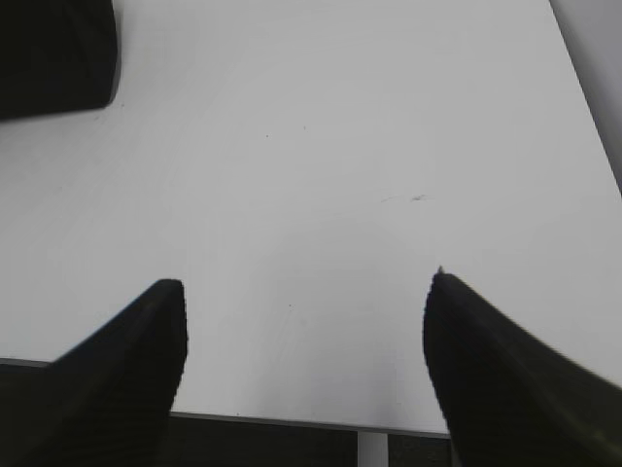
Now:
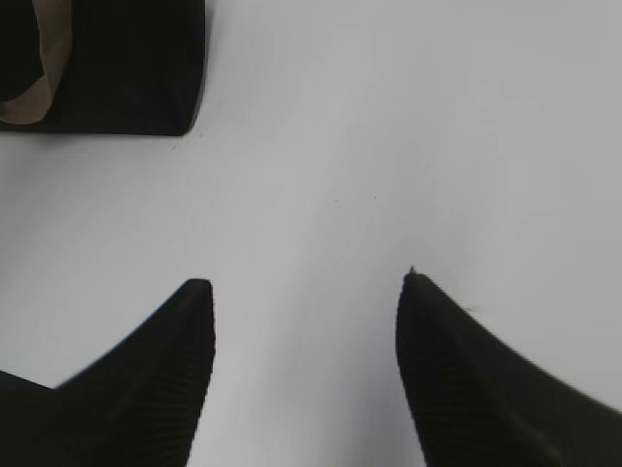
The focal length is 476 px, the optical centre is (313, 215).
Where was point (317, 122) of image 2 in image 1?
[235, 77]
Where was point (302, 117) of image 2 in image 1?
[221, 76]
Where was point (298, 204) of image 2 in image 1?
[231, 143]
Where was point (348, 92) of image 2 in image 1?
[260, 52]
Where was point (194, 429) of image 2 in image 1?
on the gripper
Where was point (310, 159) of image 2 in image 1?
[235, 106]
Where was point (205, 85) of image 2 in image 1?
[121, 66]
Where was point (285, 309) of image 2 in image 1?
[235, 232]
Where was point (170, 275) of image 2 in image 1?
[106, 225]
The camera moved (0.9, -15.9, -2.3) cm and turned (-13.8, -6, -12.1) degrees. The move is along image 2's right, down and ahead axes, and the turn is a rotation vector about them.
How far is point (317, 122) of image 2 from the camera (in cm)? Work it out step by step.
Same point in image 1: (235, 77)
Lens distortion: small
Without the rotation = (235, 77) rotated by (13.8, 6, 12.1) degrees = (326, -67)
Parallax in y = -67 − 122 = -189 px
Pixels from centre = -67 − 215 = -282 px
Depth = (focal length × move down − pixels from centre × move ahead) / parallax = (476 × (-15.9) − (-282) × (-2.3)) / (-189) = (-7568.4 − 648.6) / (-189) = -8217 / (-189) = 43.5 cm
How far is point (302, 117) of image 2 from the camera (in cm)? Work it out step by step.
Same point in image 1: (221, 76)
Lens distortion: small
Without the rotation = (221, 76) rotated by (13.8, 6, 12.1) degrees = (311, -71)
Parallax in y = -71 − 117 = -188 px
Pixels from centre = -71 − 215 = -286 px
Depth = (focal length × move down − pixels from centre × move ahead) / parallax = (476 × (-15.9) − (-286) × (-2.3)) / (-188) = (-7568.4 − 657.8) / (-188) = -8226.2 / (-188) = 43.8 cm
